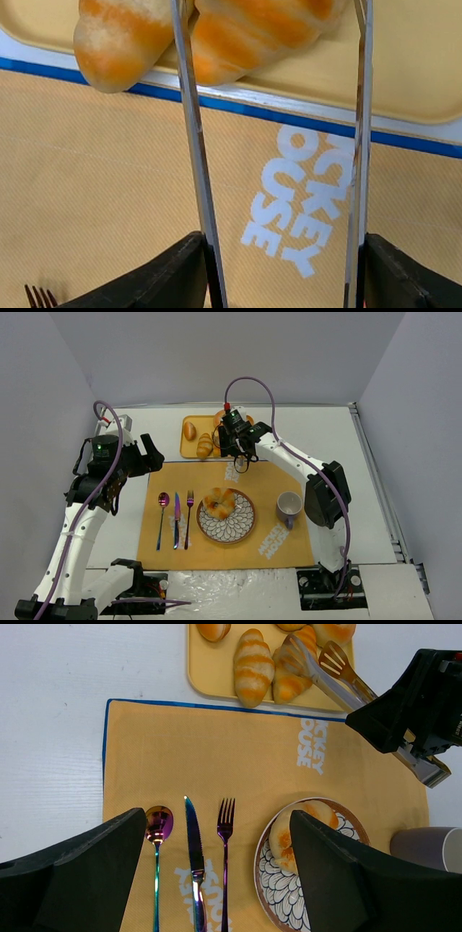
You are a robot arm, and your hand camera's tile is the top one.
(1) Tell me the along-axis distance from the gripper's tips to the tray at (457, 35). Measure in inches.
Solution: 5.4in
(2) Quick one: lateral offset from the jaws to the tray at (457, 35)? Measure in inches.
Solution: 3.9in to the right
